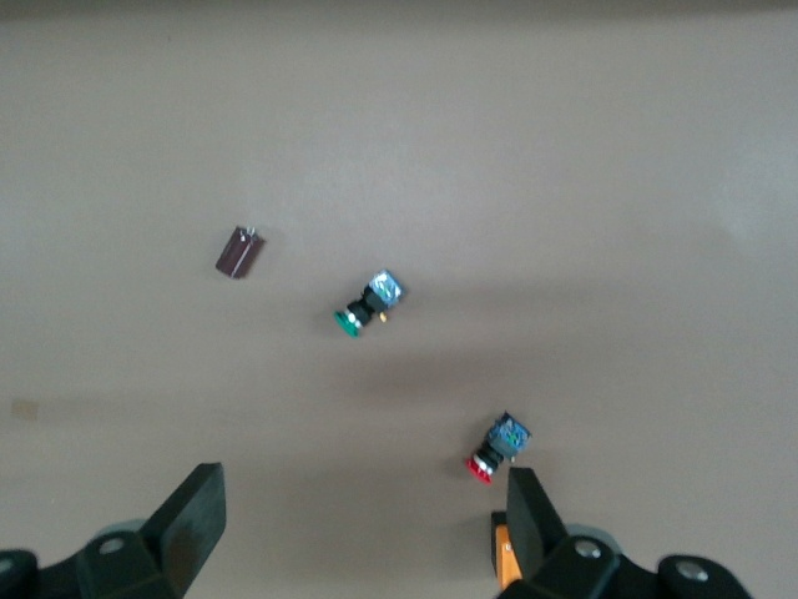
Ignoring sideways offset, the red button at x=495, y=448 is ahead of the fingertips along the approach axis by 36.5 centimeters.
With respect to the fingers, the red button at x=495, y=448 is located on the right.
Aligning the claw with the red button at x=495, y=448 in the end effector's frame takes 12.0 centimeters to the right and 15.0 centimeters down.
